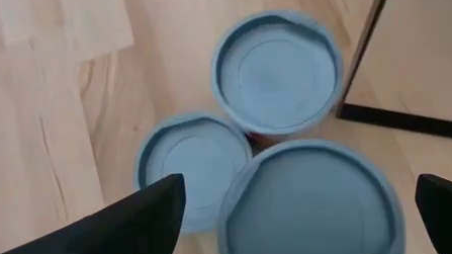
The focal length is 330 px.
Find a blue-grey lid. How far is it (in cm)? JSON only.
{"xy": [311, 227], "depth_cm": 12.2}
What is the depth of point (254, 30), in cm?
16.9
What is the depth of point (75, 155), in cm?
21.3
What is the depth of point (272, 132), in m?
0.15
